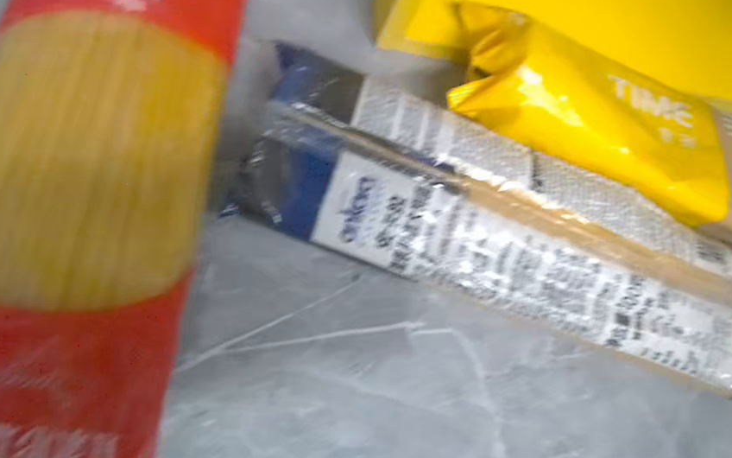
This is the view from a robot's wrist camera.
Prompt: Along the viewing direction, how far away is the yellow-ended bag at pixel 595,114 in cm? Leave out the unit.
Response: 26.3

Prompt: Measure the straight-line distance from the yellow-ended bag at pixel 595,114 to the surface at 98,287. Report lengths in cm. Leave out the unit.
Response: 21.6

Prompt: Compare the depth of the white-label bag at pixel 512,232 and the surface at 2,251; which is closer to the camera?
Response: surface at 2,251

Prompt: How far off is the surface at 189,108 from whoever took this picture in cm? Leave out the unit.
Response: 23.0

